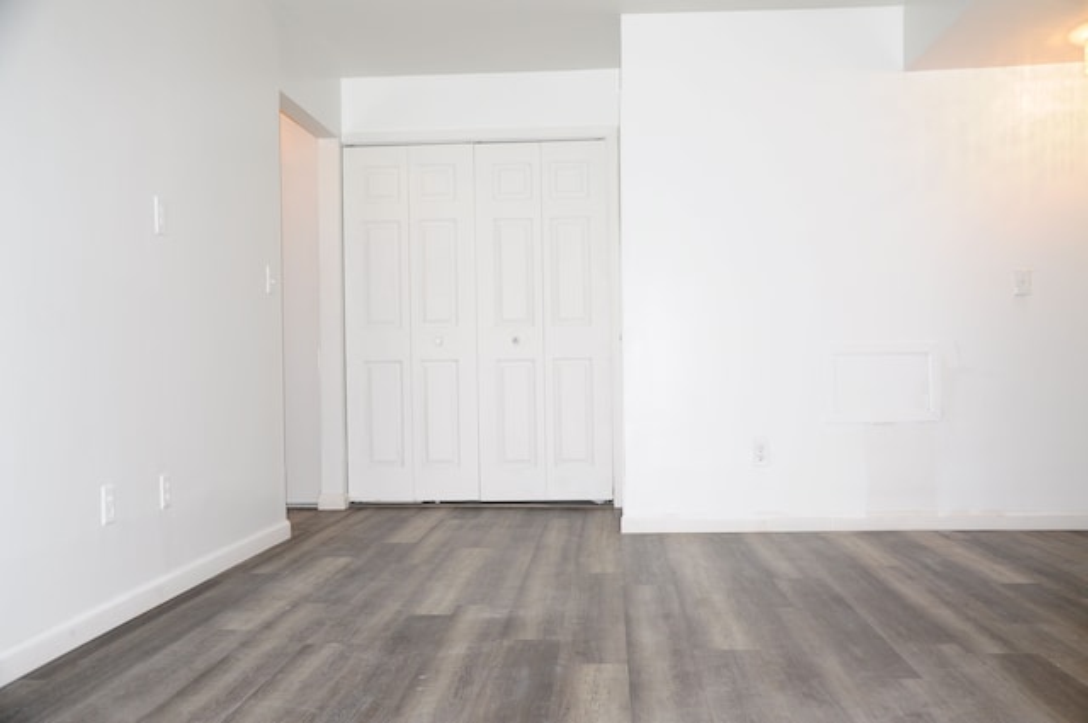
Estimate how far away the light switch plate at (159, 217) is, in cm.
338.5
